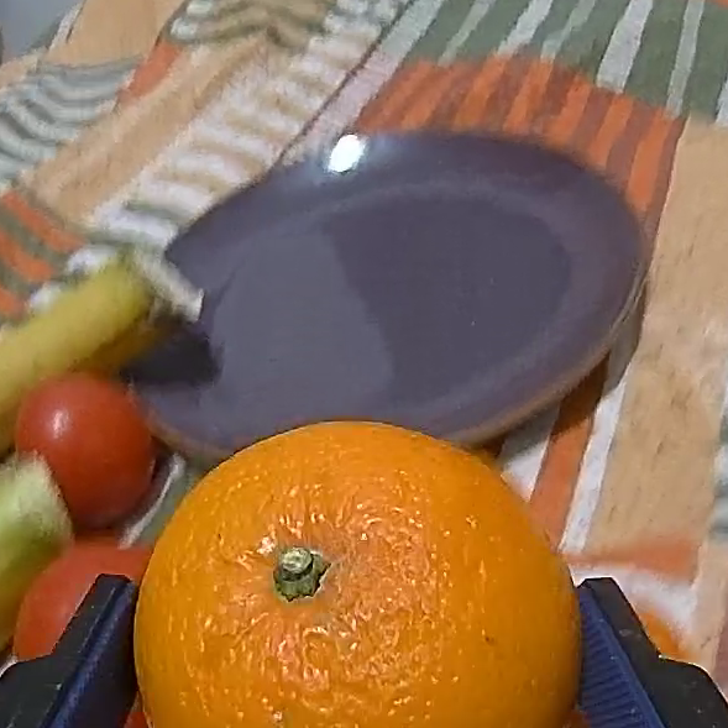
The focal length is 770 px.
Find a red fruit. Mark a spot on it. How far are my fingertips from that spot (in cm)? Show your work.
Where the fingertips would meet: pixel (355, 615), depth ≈ 12.9 cm
Red fruit: pixel (79, 424), depth ≈ 21.0 cm
Forward = object depth − fingertip depth = 21.0 − 12.9 = 8.1 cm
Right of the fingertips ≈ -7.8 cm
Down from the fingertips ≈ -3.1 cm
Distance = √(forward² + right² + down²) = √(8.1² + (-7.8)² + (-3.1)²) = 11.7 cm
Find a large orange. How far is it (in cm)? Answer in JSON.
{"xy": [355, 635], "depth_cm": 8.8}
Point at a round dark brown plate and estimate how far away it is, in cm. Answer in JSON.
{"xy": [436, 284], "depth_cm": 27.5}
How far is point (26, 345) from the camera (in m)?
0.243
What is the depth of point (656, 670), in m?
0.085
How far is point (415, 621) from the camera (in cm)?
8.8
